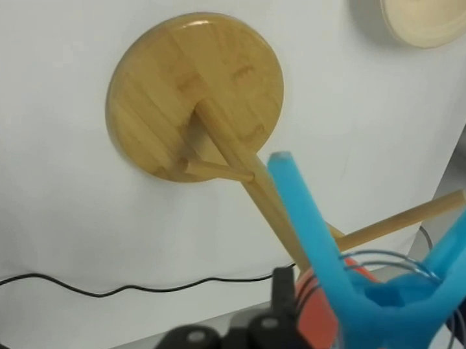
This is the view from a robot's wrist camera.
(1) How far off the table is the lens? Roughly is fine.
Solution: roughly 0.38 metres
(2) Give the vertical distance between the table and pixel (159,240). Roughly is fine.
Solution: roughly 0.00 metres
